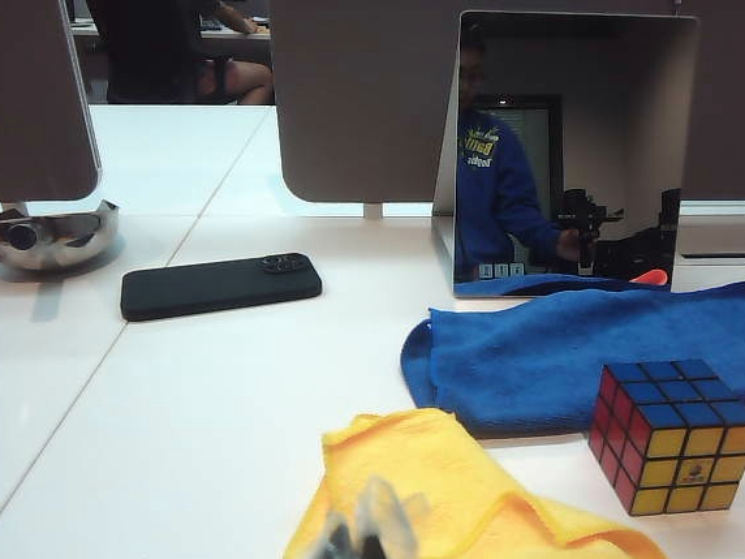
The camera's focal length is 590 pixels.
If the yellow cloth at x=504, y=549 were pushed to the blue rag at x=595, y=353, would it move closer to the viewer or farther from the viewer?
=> Farther.
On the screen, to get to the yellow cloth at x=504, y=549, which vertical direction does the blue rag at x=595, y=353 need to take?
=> Down.
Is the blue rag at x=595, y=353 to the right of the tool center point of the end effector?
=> Yes.
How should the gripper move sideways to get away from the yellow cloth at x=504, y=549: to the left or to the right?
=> Left.
